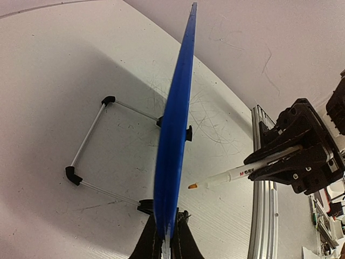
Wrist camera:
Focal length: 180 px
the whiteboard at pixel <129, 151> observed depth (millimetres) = 270
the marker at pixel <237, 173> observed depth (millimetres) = 142
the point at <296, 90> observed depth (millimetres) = 611
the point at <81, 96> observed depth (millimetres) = 270
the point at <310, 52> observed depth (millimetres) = 508
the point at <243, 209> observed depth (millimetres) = 345
